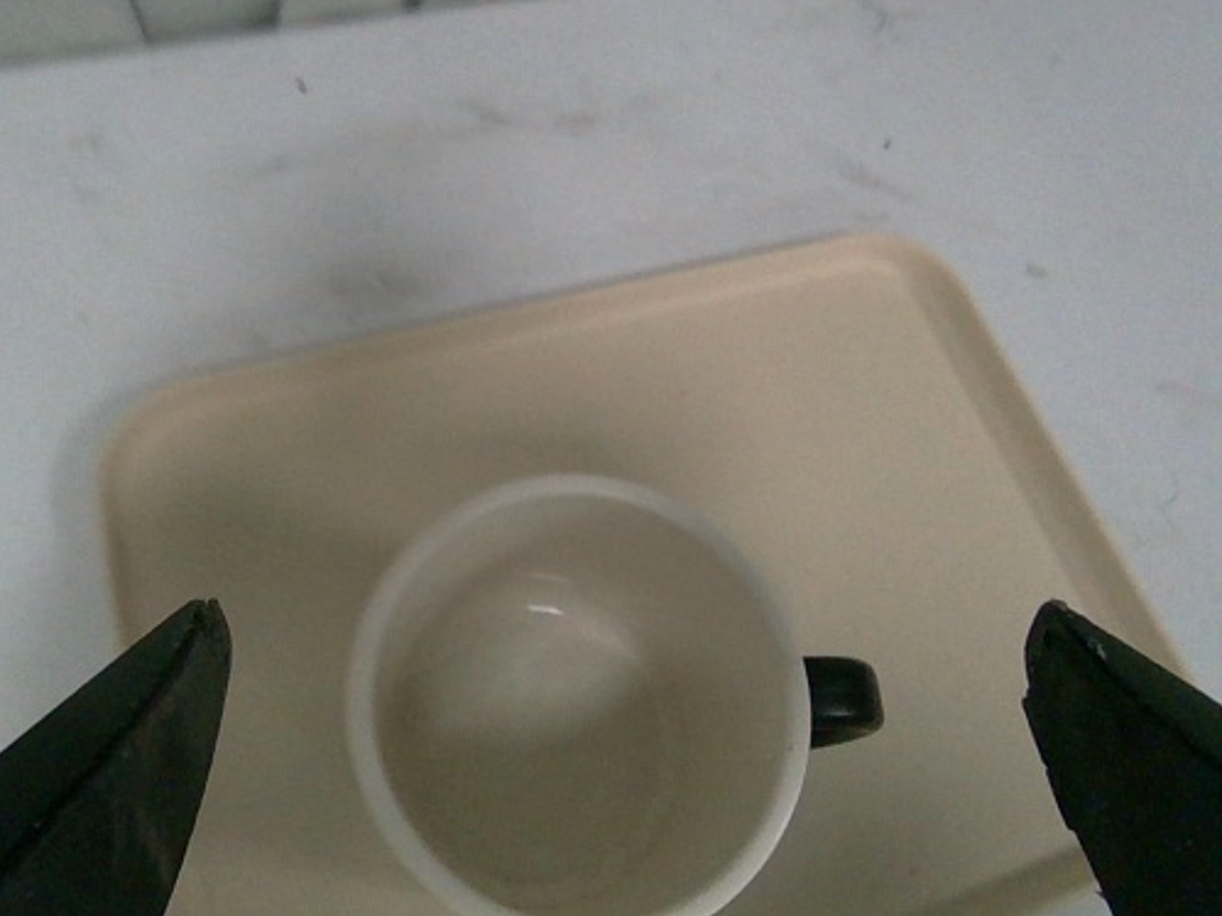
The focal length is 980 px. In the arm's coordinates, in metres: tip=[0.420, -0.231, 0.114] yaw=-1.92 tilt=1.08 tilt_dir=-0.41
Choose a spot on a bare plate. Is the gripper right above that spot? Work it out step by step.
Bare plate: at (821, 395)
Going straight down, the gripper lands at: (450, 845)
Gap right in the picture ≈ 0.118 m
Gap up in the picture ≈ 0.144 m
Picture right, in the arm's axes = (cos(yaw), sin(yaw)) = (cos(-1.92), sin(-1.92)) = (-0.342, -0.940)
Picture up, in the arm's axes = (-sin(yaw), cos(yaw)) = (0.940, -0.342)
Move = gap right × picture right + gap up × picture up = 0.118 × (-0.342, -0.940) + 0.144 × (0.940, -0.342) = (0.095, -0.160) m
Goal = tip + move = (0.420, -0.231) + (0.095, -0.160) = (0.515, -0.391) m
Length of the move = √(0.095² + (-0.160)²) = 0.186 m
Lined up (within 0.02 m)? 0.186 ≥ 0.02, so no
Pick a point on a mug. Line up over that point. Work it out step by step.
Mug: at (586, 706)
Going straight down, the gripper lands at: (450, 845)
Gap right in the picture ≈ 0.036 m
Gap up in the picture ≈ 0.036 m
Picture right, in the arm's axes = (cos(yaw), sin(yaw)) = (cos(-1.92), sin(-1.92)) = (-0.342, -0.940)
Picture up, in the arm's axes = (-sin(yaw), cos(yaw)) = (0.940, -0.342)
Move = gap right × picture right + gap up × picture up = 0.036 × (-0.342, -0.940) + 0.036 × (0.940, -0.342) = (0.022, -0.046) m
Goal = tip + move = (0.420, -0.231) + (0.022, -0.046) = (0.442, -0.277) m
Length of the move = √(0.022² + (-0.046)²) = 0.051 m
Lined up already (within 0.02 m)? 0.051 ≥ 0.02, so no
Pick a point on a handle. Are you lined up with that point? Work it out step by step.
Handle: at (843, 684)
Going straight down, the gripper lands at: (450, 845)
Gap right in the picture ≈ 0.081 m
Gap up in the picture ≈ 0.027 m
Picture right, in the arm's axes = (cos(yaw), sin(yaw)) = (cos(-1.92), sin(-1.92)) = (-0.342, -0.940)
Picture up, in the arm's axes = (-sin(yaw), cos(yaw)) = (0.940, -0.342)
Move = gap right × picture right + gap up × picture up = 0.081 × (-0.342, -0.940) + 0.027 × (0.940, -0.342) = (-0.002, -0.085) m
Goal = tip + move = (0.420, -0.231) + (-0.002, -0.085) = (0.418, -0.316) m
Length of the move = √((-0.002)² + (-0.085)²) = 0.085 m
Lined up (within 0.02 m)? 0.085 ≥ 0.02, so no
